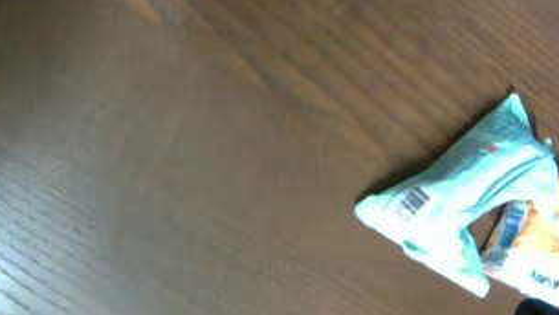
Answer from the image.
- What's the depth of point (x=15, y=308) in this frame?
- 0.330 m
- What's the as-the-crow-flies distance from point (x=61, y=195) to point (x=501, y=224)?
- 0.266 m
- camera to point (x=261, y=46) distance pls
- 0.356 m
